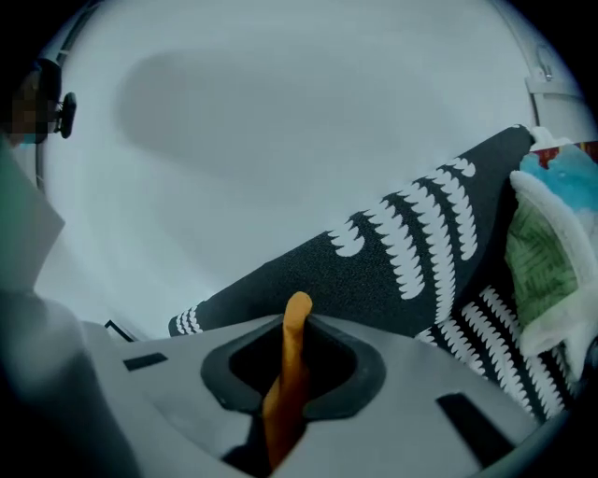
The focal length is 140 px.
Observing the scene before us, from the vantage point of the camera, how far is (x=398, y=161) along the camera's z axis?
0.193 m

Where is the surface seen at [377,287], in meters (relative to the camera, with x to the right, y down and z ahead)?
(0.119, 0.069, 0.193)

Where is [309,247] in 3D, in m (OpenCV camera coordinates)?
(0.017, 0.010, 0.232)

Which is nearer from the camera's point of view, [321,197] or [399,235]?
[399,235]

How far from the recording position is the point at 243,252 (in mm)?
283

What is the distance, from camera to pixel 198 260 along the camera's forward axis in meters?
0.300

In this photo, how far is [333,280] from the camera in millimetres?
210

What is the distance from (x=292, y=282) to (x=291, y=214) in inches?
4.66

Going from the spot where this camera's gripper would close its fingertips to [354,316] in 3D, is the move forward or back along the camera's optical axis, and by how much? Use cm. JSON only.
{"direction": "forward", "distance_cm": 10.1}

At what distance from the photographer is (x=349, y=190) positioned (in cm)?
22.2

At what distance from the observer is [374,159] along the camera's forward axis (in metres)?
0.198

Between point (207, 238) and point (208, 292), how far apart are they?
17.1 cm

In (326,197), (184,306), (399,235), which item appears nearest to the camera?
(399,235)

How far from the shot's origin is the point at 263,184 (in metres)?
0.228

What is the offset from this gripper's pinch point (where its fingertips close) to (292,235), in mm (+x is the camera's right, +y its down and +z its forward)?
(-5, -64, 154)

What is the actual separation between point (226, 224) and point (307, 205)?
163mm

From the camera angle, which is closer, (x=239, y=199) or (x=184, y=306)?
(x=239, y=199)

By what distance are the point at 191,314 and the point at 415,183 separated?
61.9 cm

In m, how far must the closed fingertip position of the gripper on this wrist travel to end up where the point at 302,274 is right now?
0.121

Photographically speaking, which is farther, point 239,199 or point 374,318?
point 239,199

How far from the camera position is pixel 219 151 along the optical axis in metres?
0.206

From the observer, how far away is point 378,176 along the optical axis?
207 mm

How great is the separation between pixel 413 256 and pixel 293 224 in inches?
7.95

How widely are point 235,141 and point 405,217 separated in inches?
11.67

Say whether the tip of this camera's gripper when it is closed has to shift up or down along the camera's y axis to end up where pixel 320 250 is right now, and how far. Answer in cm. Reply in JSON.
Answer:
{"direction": "up", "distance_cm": 3.9}

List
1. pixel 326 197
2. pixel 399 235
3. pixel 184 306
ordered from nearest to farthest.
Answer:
pixel 399 235 → pixel 326 197 → pixel 184 306

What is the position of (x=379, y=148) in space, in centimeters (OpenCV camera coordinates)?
(13.3, -15.4, 19.0)
